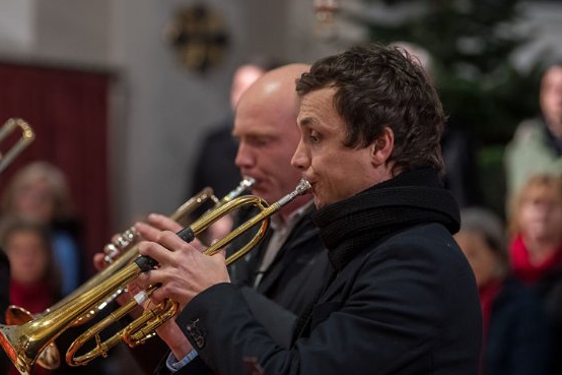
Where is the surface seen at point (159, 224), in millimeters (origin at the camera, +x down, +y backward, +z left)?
(94, -7254, 311)

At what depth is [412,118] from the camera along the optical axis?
6750mm

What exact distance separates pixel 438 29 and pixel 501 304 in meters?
9.00

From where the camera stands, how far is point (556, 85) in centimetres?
1787

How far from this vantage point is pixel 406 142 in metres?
6.75

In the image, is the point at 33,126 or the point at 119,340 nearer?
the point at 119,340

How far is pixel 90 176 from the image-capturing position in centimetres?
2250

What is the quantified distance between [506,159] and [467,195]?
174 centimetres

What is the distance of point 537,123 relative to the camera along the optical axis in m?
19.2

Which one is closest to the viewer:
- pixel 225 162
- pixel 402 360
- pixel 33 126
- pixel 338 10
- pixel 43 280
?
pixel 402 360

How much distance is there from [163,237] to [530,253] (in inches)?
349

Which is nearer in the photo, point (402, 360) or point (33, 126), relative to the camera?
point (402, 360)

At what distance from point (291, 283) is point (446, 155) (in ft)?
29.6

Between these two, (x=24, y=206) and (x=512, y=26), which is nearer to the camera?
(x=24, y=206)

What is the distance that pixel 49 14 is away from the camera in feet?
72.0

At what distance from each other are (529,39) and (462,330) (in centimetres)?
1671

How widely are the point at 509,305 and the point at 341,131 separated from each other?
714 cm

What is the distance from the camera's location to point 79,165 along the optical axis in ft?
73.4

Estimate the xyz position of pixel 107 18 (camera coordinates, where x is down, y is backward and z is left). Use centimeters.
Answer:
(-138, -2307, 142)

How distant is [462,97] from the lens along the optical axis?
21663mm

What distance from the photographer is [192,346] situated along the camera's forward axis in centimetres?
695

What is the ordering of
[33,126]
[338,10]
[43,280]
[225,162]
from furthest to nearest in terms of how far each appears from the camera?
[33,126]
[225,162]
[43,280]
[338,10]

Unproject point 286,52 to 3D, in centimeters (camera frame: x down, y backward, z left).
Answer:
(-120, -2512, -5)
